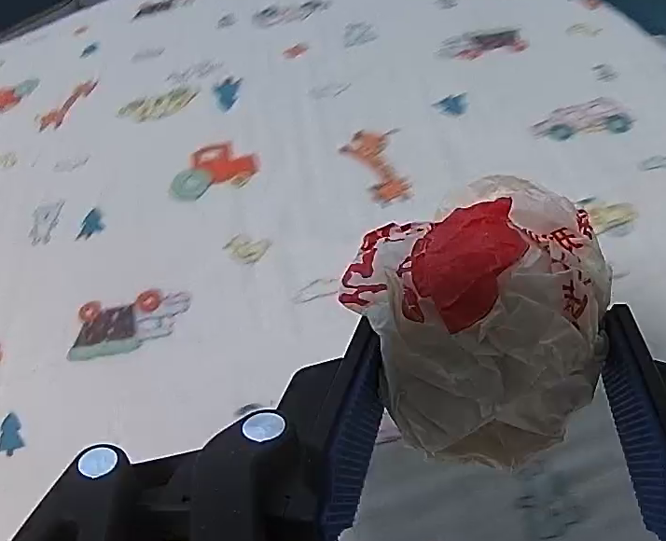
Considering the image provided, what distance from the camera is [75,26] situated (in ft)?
1.34

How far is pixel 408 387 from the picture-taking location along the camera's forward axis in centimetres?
10.6

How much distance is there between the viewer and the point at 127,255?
0.833 feet

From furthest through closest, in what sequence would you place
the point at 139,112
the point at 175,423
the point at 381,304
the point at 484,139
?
the point at 139,112 → the point at 484,139 → the point at 175,423 → the point at 381,304

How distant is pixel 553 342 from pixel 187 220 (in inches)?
7.89

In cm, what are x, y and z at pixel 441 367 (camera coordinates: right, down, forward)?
(1.9, 1.7, 10.0)

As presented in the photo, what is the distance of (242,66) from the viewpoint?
1.088 ft

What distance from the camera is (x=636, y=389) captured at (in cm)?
8.3

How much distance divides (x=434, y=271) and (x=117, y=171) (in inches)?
9.38

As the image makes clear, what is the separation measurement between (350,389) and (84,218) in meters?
0.23

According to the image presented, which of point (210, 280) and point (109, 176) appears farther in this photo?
point (109, 176)

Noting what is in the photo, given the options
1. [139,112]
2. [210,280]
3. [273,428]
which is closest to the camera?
[273,428]

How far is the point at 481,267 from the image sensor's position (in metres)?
0.10

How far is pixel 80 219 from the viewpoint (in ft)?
0.90

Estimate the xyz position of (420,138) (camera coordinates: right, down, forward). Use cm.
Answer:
(4.1, -6.3, 27.0)

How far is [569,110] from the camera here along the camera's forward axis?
266 millimetres

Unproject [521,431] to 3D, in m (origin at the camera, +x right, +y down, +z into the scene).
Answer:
(0.035, 0.032, 0.104)

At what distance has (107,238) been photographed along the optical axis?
263mm

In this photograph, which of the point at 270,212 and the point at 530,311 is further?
the point at 270,212

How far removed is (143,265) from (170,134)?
87mm

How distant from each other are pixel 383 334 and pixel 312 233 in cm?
14.3

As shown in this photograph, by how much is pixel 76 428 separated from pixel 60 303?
63 mm

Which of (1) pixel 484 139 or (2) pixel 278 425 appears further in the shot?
(1) pixel 484 139
